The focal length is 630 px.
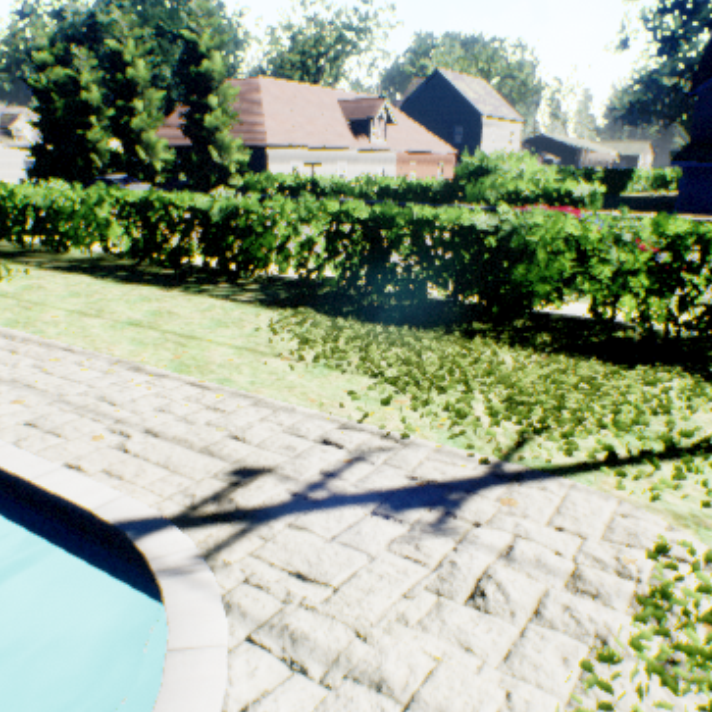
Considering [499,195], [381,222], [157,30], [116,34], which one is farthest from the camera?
[157,30]

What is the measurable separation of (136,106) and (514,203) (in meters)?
25.6

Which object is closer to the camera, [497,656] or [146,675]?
[497,656]

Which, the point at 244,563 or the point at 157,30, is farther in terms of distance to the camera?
the point at 157,30

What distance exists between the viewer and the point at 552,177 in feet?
126

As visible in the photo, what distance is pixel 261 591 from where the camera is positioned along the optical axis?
388 cm

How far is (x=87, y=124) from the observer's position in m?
43.2

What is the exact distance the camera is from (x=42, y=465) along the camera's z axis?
546cm

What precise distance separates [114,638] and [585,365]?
6331 millimetres

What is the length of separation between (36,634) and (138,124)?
3892 cm

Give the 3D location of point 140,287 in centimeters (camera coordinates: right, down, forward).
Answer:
(-453, -140, 1354)

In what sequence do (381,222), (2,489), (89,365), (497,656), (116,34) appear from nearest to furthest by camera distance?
1. (497,656)
2. (2,489)
3. (89,365)
4. (381,222)
5. (116,34)

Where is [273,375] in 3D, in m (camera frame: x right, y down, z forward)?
(-1.03, 0.27, 7.97)

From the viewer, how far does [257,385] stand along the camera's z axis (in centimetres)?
761

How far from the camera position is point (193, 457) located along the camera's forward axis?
224 inches

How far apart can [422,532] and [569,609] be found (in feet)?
3.87

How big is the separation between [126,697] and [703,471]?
542cm

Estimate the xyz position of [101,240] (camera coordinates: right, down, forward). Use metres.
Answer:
(-6.39, -2.86, 16.28)

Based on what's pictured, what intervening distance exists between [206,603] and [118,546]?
53.7 inches

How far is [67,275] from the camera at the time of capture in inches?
584

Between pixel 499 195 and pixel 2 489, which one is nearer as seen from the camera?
pixel 2 489

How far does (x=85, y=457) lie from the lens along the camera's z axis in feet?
18.7

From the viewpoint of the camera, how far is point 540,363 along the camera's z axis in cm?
820
